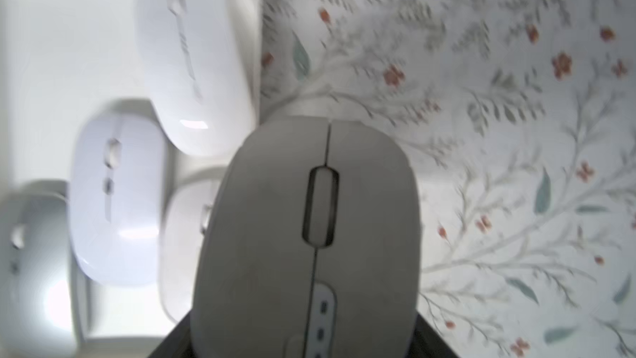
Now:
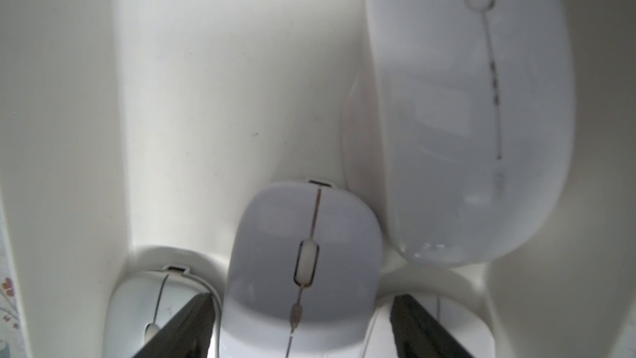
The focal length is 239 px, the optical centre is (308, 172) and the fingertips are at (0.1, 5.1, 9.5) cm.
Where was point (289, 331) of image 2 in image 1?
[105, 193]
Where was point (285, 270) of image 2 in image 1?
[99, 156]
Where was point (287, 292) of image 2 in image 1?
[102, 170]
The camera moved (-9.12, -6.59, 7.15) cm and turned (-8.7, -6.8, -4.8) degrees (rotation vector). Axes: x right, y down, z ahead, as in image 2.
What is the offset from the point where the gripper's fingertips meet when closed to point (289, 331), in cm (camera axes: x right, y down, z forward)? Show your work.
In image 1: (105, 193)
Lens distortion: small
With the camera's turn undone = (105, 193) rotated by (8.7, 6.8, 4.8) degrees = (149, 142)
Disparity in y = 142 - 331 = -189 px
Pixels from centre = 142 - 172 = -30 px
Depth = (focal length · move down - pixels from centre · move ahead) / disparity = (239 · (-6.59) - (-30) · 7.15) / (-189) = (-1575.01 - (-214.5)) / (-189) = -1360.51 / (-189) = 7.2 cm
Right of the camera ≈ -0.5 cm
Down from the camera ≈ 4.5 cm
From the fingertips = (right, down, depth) - fingertips = (-0.5, 4.5, 7.2) - (0.1, 5.1, 9.5) = (-0.6, -0.6, -2.3) cm
Between the fingers? maybe
